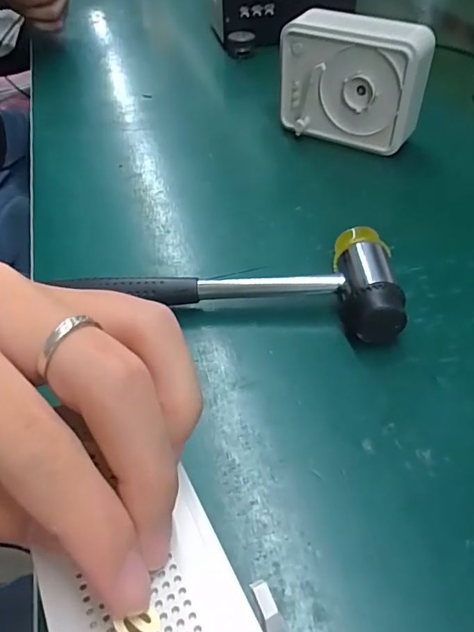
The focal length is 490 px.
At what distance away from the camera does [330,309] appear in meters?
0.32

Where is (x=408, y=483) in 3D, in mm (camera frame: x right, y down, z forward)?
(83, 81, 236)

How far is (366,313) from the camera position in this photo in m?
0.28

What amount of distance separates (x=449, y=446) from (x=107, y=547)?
20.0cm

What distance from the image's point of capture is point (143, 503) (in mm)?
111

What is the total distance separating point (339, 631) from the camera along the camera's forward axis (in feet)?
0.64

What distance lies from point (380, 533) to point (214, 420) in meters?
0.10

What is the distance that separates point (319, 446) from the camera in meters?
0.25

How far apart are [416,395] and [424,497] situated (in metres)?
0.06

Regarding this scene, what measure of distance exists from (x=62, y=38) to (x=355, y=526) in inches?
31.11

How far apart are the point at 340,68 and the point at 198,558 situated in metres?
0.42

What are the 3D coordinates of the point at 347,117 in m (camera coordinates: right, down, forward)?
(0.101, -0.181, 0.452)

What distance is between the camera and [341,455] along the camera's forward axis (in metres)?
0.25

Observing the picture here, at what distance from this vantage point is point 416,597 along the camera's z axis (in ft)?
0.66

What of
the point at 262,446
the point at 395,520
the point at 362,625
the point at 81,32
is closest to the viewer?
the point at 362,625

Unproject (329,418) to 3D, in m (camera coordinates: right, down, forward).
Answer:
(0.050, 0.056, 0.265)

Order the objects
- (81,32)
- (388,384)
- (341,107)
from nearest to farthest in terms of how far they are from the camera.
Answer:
(388,384)
(341,107)
(81,32)

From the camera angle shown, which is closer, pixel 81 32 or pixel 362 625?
pixel 362 625

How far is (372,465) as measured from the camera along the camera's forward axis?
0.24 m

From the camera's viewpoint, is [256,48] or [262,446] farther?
[256,48]

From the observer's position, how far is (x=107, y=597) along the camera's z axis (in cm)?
10.2

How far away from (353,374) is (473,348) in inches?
3.00

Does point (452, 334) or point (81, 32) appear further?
point (81, 32)
